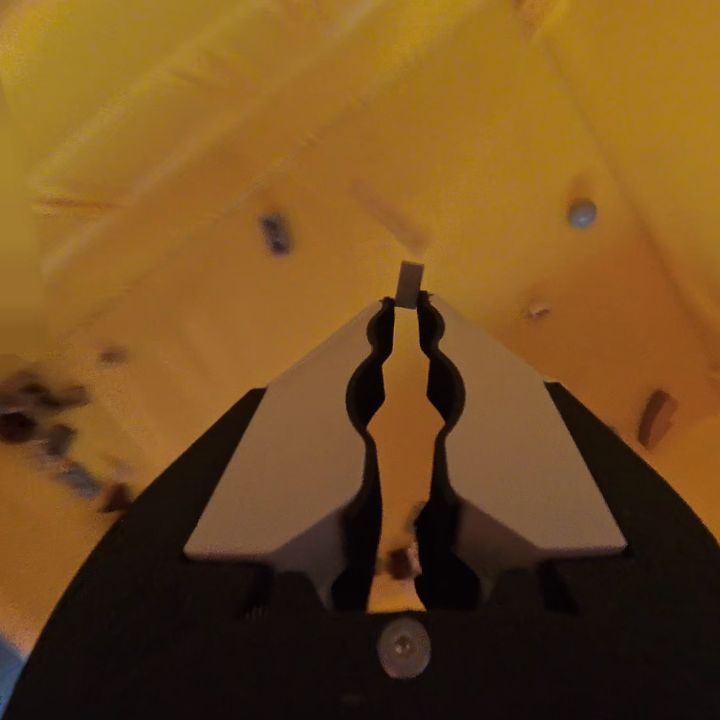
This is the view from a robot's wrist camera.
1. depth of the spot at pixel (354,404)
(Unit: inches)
about 3.7 inches
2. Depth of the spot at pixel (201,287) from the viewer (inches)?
about 7.2 inches
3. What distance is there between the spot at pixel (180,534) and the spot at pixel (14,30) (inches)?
about 3.0 inches
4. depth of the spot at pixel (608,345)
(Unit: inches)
about 6.8 inches
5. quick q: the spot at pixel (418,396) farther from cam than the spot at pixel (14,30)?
yes
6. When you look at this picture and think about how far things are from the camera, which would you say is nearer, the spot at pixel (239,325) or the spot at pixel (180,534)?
the spot at pixel (180,534)
